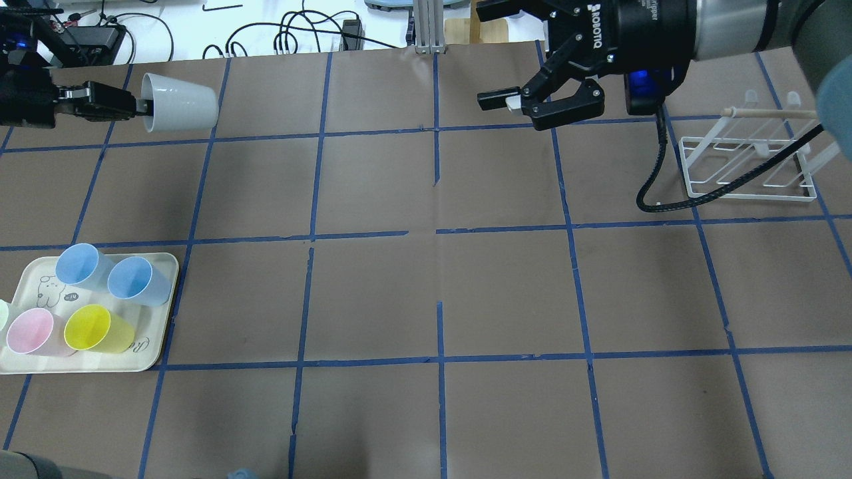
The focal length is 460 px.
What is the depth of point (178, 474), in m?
0.736
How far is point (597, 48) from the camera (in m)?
0.378
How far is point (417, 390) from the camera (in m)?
0.766
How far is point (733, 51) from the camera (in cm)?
35.5
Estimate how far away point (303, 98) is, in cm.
103.7
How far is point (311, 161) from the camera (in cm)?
96.5
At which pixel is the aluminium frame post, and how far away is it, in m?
(428, 14), 0.969 m
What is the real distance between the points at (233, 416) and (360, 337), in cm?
24.0
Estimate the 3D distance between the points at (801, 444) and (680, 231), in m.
0.375
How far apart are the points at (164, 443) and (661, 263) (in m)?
0.897
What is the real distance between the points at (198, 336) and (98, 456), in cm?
22.9
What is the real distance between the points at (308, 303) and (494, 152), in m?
0.471
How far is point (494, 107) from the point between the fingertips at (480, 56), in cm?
5.8
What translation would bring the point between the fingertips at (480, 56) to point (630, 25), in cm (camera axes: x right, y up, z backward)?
10.6, -0.6, 7.4
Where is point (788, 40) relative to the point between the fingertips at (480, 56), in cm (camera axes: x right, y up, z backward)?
21.3, -2.4, 9.0
